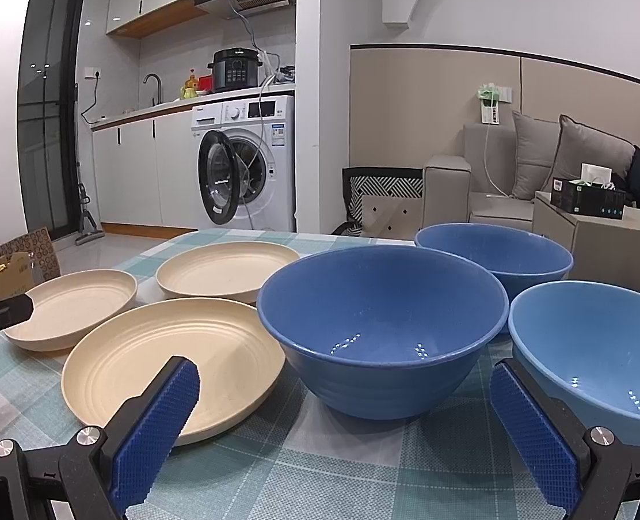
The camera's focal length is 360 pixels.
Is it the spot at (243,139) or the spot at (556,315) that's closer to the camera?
The nearer one is the spot at (556,315).
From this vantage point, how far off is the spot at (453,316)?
Looks like 258 millimeters.
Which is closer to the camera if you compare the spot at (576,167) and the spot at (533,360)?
The spot at (533,360) is nearer.
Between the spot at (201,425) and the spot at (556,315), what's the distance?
Somewhere around 271 millimeters.
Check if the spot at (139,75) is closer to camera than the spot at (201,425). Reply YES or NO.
NO
